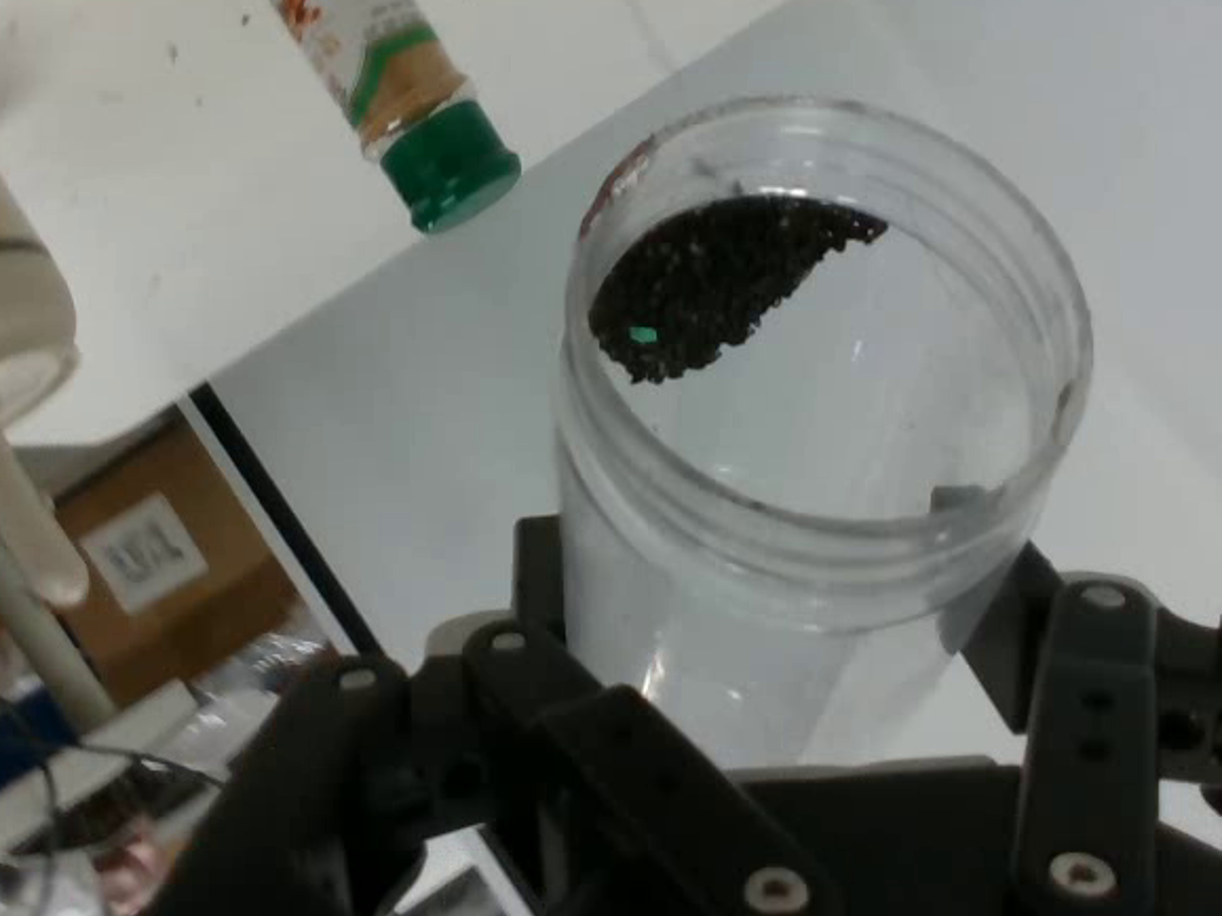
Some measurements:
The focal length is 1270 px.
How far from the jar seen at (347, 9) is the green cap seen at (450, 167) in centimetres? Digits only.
5.2
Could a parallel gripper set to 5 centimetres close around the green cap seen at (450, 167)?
Yes
